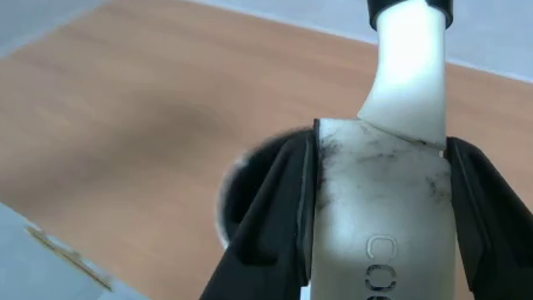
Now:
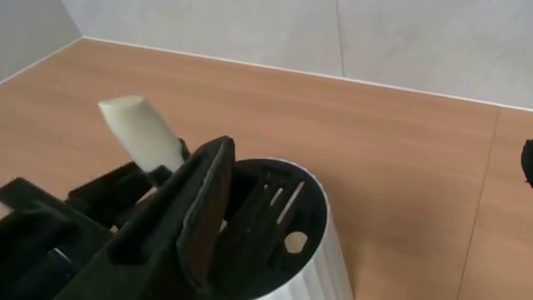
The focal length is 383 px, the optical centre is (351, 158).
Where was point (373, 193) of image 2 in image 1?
hidden
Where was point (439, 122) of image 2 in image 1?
[500, 104]
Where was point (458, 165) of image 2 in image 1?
[520, 150]
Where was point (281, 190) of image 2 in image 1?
hidden
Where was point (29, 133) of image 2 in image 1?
[82, 81]
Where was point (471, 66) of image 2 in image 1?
out of view
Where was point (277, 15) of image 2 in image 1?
out of view
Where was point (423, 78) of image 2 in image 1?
[486, 54]
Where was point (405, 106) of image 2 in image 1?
[464, 83]
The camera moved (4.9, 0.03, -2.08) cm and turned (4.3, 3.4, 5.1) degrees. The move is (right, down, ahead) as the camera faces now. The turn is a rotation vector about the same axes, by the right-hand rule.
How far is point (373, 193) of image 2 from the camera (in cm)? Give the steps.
Match in image 1: hidden, so can't triangulate
Depth ≈ 57.7 cm
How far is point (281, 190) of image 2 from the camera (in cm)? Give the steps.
Match in image 1: hidden, so can't triangulate
Depth ≈ 34.1 cm
